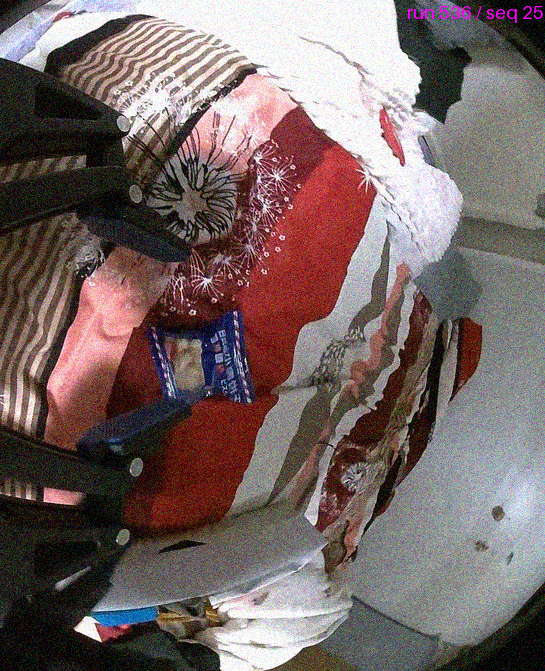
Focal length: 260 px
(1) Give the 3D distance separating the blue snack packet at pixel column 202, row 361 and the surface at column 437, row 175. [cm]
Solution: about 58.5cm
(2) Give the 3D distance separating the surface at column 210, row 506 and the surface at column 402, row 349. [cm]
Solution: about 44.8cm
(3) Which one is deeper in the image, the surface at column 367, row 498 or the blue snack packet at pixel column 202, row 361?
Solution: the surface at column 367, row 498
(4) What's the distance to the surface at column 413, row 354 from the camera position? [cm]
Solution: about 50.0cm
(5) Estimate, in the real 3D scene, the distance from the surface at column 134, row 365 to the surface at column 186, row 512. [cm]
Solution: about 19.1cm
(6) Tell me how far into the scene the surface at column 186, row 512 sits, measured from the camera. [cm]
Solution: about 24.2cm
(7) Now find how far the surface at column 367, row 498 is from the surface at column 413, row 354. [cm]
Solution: about 46.0cm
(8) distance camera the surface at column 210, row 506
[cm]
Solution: about 25.8cm
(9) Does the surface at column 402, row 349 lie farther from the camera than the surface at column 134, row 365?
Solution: yes
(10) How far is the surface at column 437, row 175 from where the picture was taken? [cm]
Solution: about 36.5cm
